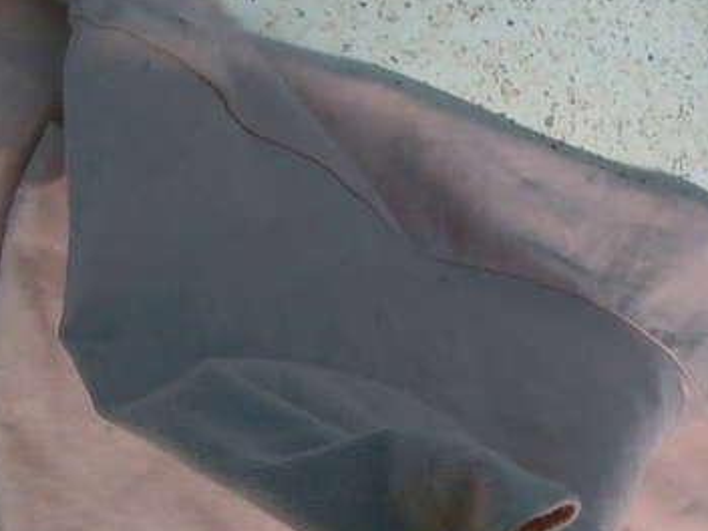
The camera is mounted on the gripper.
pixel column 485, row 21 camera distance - 27.7 cm.
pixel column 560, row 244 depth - 29.6 cm.
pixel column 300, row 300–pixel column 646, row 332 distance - 16.1 cm.
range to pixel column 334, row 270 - 24.9 cm.
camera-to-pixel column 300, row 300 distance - 24.0 cm.
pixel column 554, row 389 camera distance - 28.7 cm.
